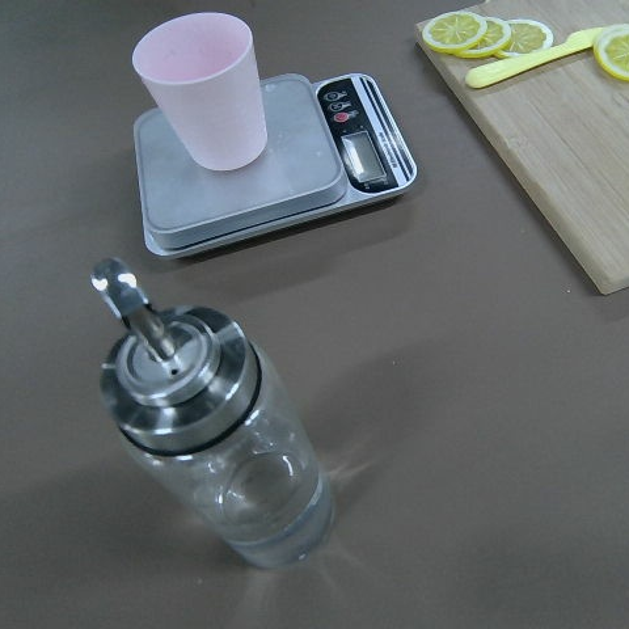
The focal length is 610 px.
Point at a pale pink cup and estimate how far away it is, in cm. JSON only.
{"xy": [193, 62], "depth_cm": 42.5}
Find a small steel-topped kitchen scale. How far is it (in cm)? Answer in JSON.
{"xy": [336, 156], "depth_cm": 44.1}
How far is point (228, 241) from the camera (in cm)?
43.1
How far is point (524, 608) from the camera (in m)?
0.303
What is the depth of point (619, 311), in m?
0.393
